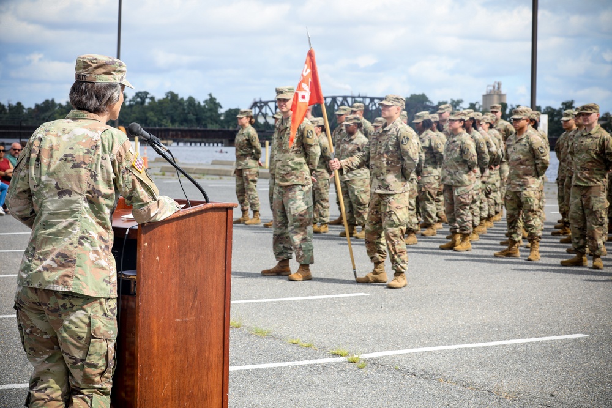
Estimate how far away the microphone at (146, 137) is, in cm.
296.5
